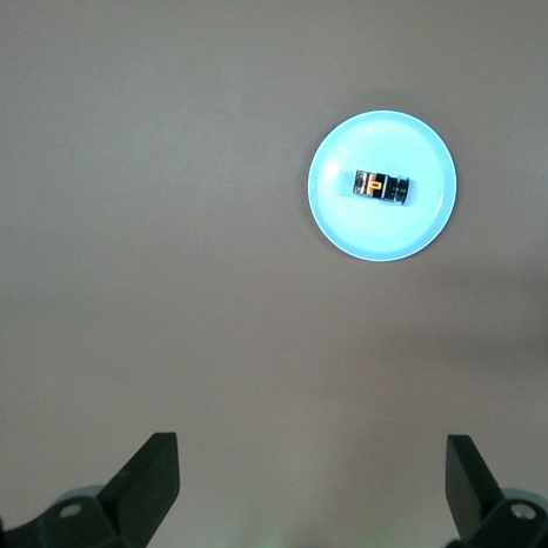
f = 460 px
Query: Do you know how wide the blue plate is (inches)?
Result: approx. 7.3 inches
